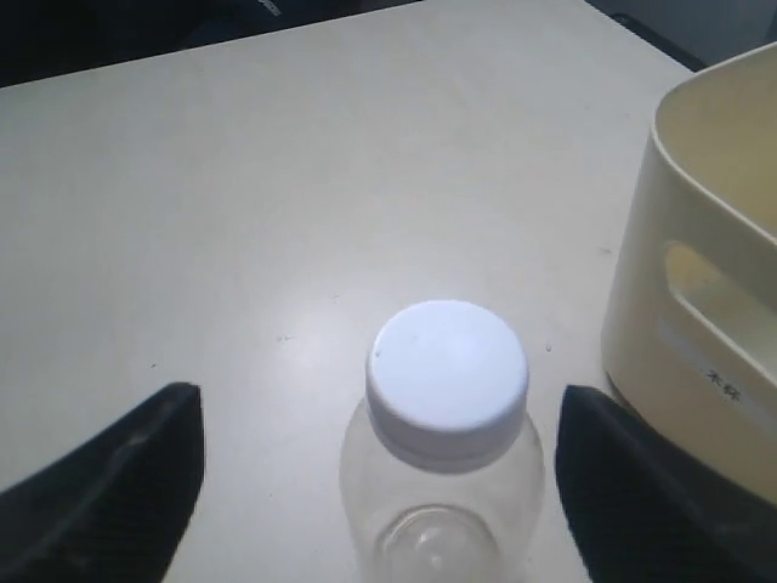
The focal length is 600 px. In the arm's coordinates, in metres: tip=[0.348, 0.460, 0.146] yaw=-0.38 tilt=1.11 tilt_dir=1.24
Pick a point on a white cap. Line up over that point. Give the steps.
White cap: pixel (448, 368)
Spot straight below the gripper: (392, 484)
Error right in the picture ≈ 0.014 m
Error up in the picture ≈ 0.015 m
Picture right, in the arm's axes = (cos(yaw), sin(yaw)) = (cos(-0.38), sin(-0.38)) = (0.929, -0.371)
Picture up, in the arm's axes = (-sin(yaw), cos(yaw)) = (0.371, 0.929)
Move = error right × picture right + error up × picture up = 0.014 × (0.929, -0.371) + 0.015 × (0.371, 0.929) = (0.019, 0.009) m
Target = tip + move = (0.348, 0.460) + (0.019, 0.009) = (0.367, 0.469) m
Distance to move = √(0.019² + 0.009²) = 0.021 m
Lined up to begin with (within 0.02 m)? 0.021 ≥ 0.02, so no
